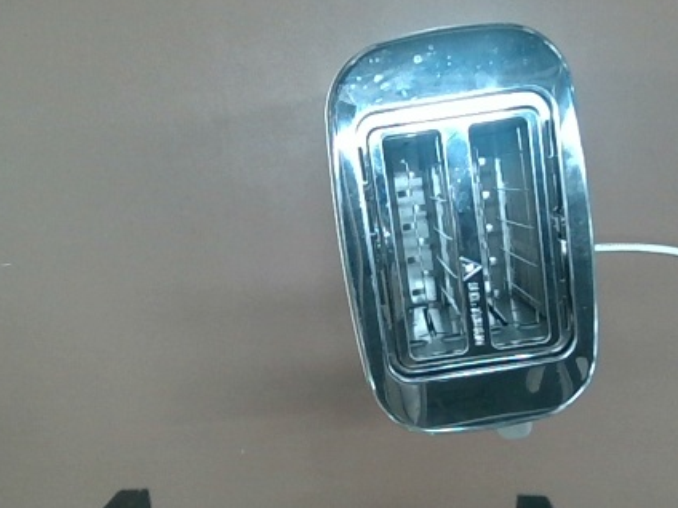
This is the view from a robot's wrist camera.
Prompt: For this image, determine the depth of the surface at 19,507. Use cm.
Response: 61.2 cm.

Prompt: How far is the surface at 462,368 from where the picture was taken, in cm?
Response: 38.6 cm.

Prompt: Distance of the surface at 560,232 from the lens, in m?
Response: 0.377 m.

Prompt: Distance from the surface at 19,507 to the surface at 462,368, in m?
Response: 0.485 m.

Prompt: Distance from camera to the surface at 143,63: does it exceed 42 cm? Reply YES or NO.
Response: YES.

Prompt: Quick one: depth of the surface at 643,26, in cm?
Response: 52.6 cm.

